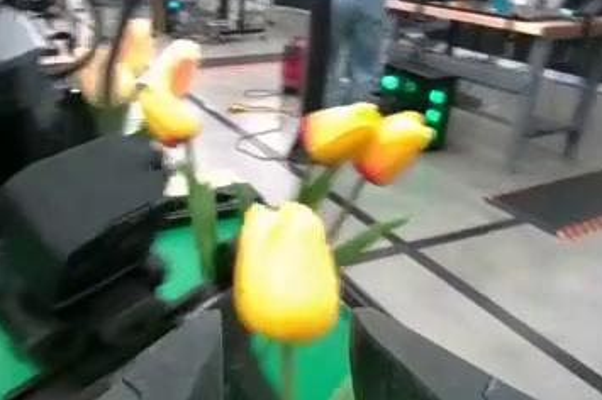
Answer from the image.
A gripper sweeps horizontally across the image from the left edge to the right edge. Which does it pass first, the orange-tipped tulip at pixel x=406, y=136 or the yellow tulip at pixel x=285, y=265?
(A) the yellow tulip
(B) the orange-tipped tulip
(A)

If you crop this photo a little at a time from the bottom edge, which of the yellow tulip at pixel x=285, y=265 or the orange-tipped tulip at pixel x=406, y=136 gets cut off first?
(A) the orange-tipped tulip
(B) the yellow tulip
(B)

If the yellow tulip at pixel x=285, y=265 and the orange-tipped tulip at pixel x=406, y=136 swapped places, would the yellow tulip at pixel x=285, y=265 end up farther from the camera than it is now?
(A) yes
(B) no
(A)

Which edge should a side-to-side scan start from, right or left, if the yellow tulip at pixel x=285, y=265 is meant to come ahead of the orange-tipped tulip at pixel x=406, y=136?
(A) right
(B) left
(B)

